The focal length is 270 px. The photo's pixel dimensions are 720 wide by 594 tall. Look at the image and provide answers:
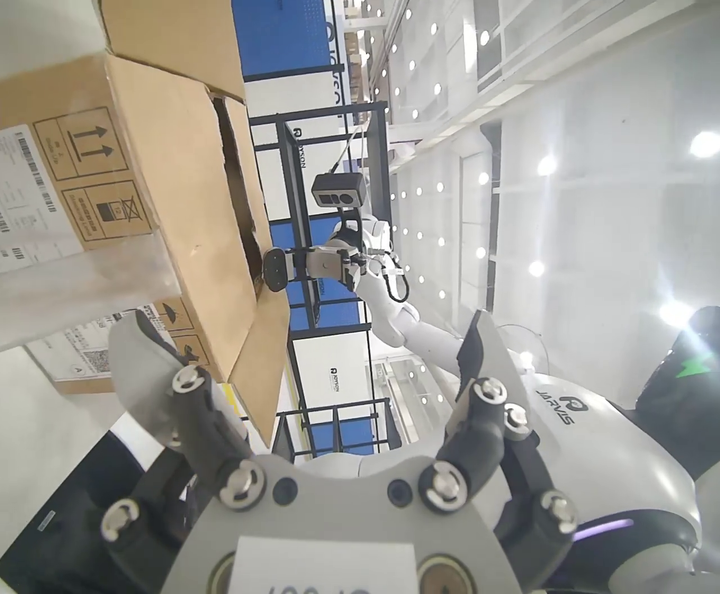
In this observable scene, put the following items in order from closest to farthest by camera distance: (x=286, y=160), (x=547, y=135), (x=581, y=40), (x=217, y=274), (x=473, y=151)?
(x=217, y=274), (x=286, y=160), (x=581, y=40), (x=547, y=135), (x=473, y=151)

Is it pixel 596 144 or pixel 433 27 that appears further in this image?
pixel 433 27

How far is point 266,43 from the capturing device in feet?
8.117

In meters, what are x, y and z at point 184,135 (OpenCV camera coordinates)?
(-0.114, -0.119, 0.186)

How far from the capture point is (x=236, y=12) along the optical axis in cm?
235.9

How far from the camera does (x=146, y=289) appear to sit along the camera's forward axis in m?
0.166

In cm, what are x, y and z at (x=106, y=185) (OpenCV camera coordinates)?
(-13.1, -6.4, 14.1)

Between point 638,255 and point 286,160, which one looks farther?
point 638,255

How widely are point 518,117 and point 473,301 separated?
3.173m

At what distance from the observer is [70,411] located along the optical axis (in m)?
0.223

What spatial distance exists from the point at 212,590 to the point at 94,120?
0.636 feet

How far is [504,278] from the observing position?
15.518 ft

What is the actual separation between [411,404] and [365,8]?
7.057 meters

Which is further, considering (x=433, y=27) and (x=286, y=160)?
(x=433, y=27)

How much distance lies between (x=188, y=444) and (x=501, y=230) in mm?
5497

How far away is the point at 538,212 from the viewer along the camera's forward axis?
4.049 m

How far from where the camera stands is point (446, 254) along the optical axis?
18.784 ft

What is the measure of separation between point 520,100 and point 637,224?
98.40 inches

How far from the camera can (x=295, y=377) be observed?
3.538 meters

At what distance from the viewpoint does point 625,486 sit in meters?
0.269

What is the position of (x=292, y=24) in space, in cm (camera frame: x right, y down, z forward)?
(-49.4, -267.7, 243.0)

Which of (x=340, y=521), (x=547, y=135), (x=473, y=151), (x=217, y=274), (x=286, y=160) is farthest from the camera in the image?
(x=473, y=151)

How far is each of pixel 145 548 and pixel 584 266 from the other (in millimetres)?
4999
